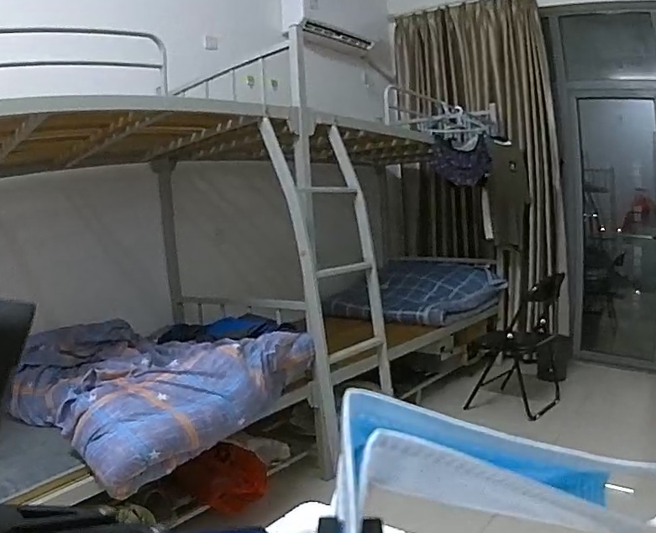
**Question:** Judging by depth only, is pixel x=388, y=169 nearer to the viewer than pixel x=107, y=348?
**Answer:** Nope

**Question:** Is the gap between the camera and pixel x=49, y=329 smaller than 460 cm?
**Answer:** Yep

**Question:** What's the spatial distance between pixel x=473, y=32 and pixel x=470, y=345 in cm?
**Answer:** 236

